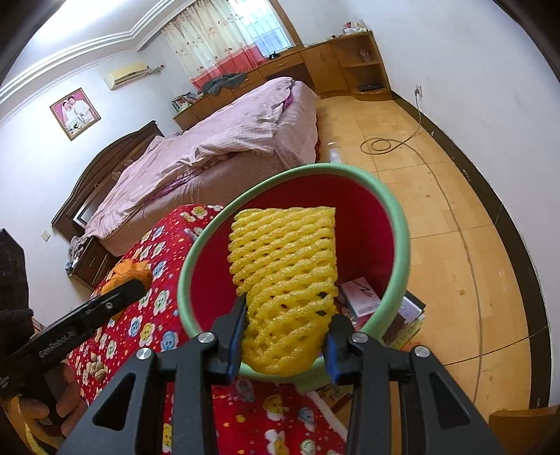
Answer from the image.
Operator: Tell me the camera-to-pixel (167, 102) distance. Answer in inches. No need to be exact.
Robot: Approximately 108 inches
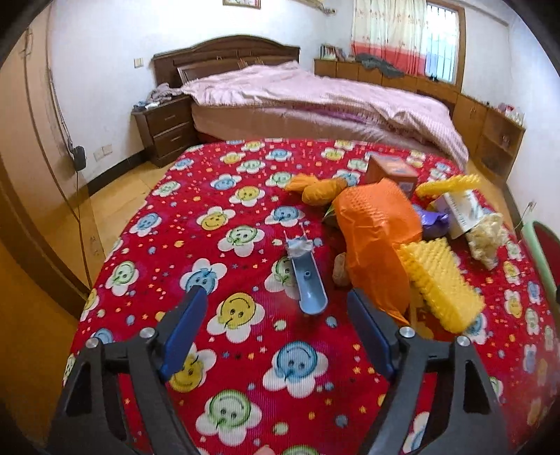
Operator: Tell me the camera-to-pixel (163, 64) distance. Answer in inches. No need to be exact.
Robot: Approximately 50 inches
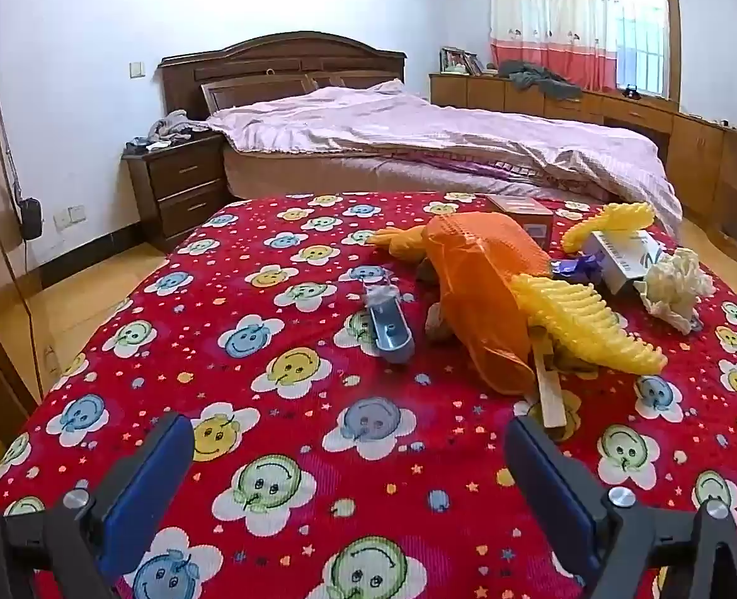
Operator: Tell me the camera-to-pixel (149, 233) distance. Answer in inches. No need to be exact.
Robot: Approximately 70 inches
